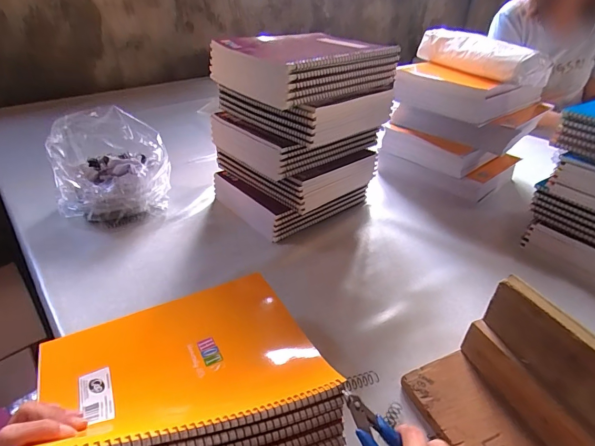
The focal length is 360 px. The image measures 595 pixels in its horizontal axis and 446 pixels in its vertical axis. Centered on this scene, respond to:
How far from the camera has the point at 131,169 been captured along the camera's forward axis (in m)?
0.64

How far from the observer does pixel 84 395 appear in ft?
1.09

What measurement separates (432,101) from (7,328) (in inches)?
50.30

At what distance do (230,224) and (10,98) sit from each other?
0.98 meters

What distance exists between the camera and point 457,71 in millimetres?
727

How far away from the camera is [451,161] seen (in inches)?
28.65

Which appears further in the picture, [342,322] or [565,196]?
[565,196]

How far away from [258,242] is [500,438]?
0.42 m

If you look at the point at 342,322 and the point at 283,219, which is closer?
the point at 342,322

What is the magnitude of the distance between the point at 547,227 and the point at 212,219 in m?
0.58

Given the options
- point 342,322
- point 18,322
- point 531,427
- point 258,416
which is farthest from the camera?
point 18,322

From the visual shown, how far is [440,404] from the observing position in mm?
382

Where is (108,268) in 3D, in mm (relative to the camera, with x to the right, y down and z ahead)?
(-293, 71, 562)

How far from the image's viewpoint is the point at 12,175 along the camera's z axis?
1136 mm

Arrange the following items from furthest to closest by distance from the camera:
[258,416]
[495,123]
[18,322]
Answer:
1. [18,322]
2. [495,123]
3. [258,416]

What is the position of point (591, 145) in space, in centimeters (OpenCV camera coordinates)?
(42.8, -11.3, 52.5)

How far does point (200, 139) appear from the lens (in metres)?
0.96

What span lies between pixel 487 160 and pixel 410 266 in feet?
1.22

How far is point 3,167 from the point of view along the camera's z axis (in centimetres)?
112.2

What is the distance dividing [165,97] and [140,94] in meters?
0.09

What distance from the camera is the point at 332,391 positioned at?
1.085 feet

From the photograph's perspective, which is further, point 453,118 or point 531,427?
point 453,118

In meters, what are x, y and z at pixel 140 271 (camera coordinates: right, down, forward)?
(-0.244, 0.075, 0.562)
